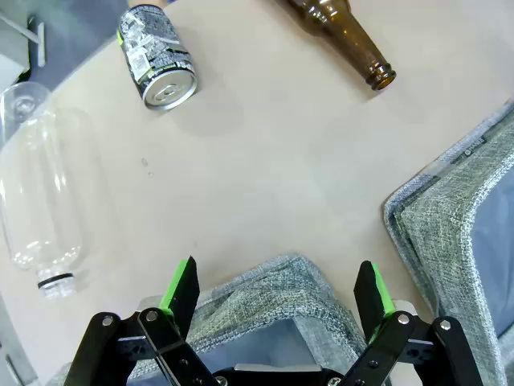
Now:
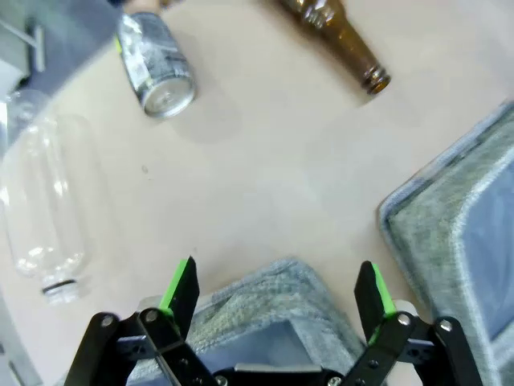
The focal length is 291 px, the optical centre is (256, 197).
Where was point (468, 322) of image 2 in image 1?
[477, 321]
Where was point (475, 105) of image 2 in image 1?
[480, 103]
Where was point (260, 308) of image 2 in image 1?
[264, 305]
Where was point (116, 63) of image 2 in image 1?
[117, 56]
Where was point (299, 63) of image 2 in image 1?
[303, 57]
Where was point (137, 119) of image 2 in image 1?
[138, 112]
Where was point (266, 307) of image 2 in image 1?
[270, 304]
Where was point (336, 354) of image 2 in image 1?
[341, 353]
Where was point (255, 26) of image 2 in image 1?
[259, 19]
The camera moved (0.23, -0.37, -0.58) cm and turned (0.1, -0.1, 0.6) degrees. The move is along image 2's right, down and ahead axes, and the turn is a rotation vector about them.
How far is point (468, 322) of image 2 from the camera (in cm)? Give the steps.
Same point in image 1: (477, 321)
Lens distortion: too large to triangulate
Depth ≈ 12.5 cm
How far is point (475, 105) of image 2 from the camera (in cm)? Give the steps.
Same point in image 1: (480, 103)
Lens distortion: too large to triangulate
Depth ≈ 22.6 cm
